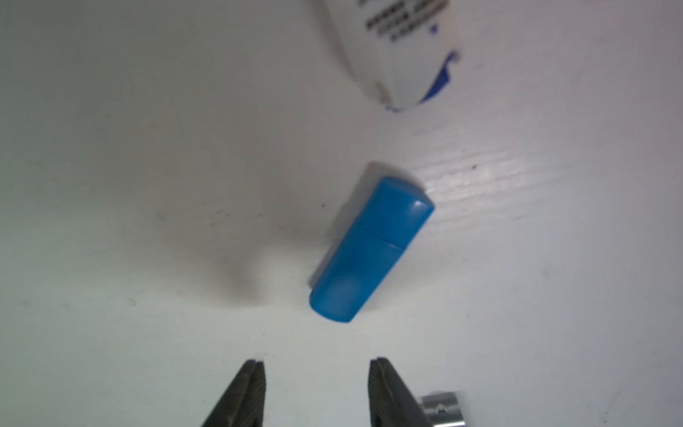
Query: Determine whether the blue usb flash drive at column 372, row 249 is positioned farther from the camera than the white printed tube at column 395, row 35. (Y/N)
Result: Y
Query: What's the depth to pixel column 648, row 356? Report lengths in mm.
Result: 116 mm
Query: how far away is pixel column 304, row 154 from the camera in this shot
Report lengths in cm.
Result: 7.5 cm
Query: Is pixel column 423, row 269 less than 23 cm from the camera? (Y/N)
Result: Y
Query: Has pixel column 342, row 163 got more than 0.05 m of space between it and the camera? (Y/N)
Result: Y
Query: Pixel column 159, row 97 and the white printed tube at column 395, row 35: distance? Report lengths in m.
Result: 0.057 m
